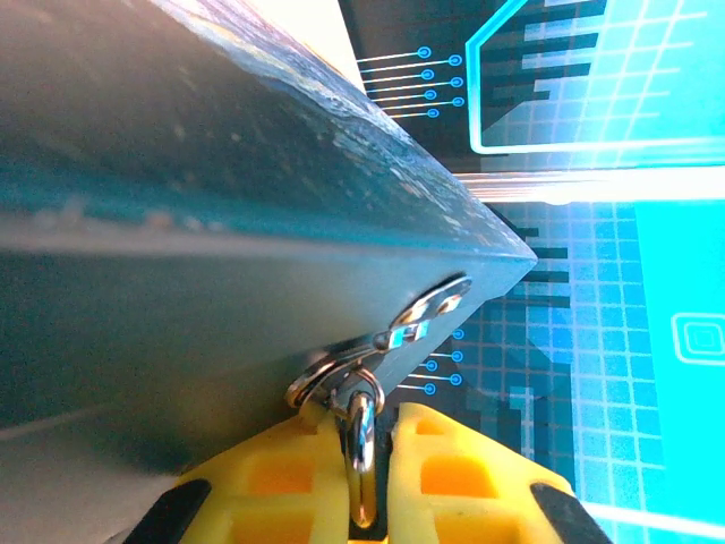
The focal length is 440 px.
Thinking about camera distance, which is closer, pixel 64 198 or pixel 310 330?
pixel 64 198

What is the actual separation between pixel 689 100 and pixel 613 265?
0.25 m

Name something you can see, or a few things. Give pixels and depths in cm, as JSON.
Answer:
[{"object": "padlock", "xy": [360, 436], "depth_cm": 7.1}]

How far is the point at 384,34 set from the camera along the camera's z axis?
0.56m

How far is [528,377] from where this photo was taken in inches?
26.13

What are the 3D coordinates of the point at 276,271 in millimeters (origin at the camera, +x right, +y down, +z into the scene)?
(-11, 0, 55)

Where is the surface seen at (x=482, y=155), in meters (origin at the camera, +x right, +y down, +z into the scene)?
(0.204, -0.197, 0.752)

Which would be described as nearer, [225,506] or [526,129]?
[225,506]

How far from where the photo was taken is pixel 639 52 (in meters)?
0.54

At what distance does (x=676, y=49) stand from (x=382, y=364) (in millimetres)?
635

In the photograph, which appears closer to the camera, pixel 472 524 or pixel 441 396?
pixel 472 524

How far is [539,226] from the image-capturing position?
2.498 feet

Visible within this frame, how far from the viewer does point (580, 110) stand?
634 mm

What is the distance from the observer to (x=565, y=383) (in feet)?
2.12

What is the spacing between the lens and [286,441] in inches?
2.92

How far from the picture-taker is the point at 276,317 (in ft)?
0.21

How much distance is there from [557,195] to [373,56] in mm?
400

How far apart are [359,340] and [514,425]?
0.63 m
